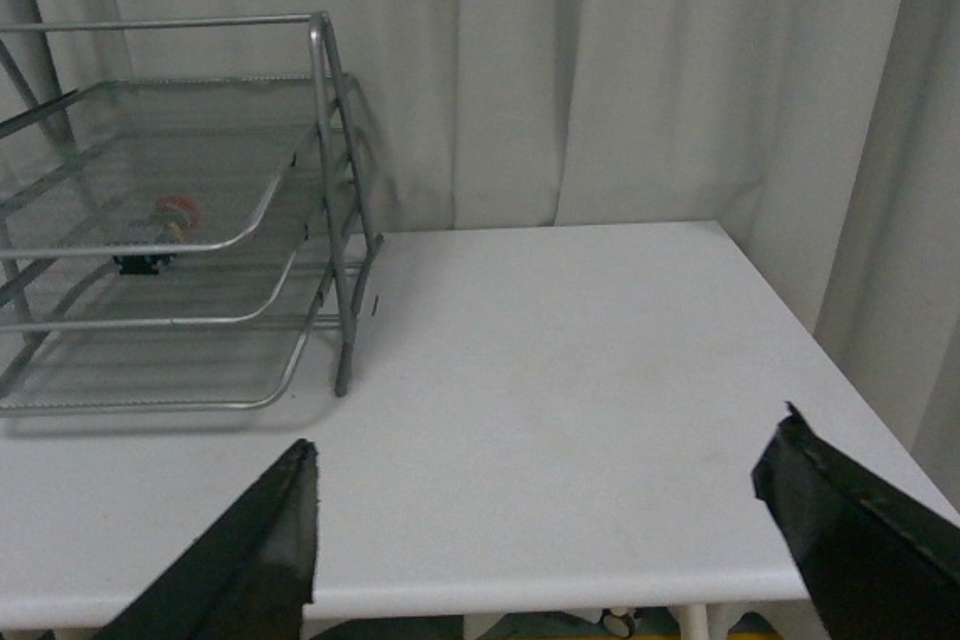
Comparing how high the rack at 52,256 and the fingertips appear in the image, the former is higher.
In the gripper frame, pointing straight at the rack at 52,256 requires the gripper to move down.
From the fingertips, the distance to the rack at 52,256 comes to 375 mm.
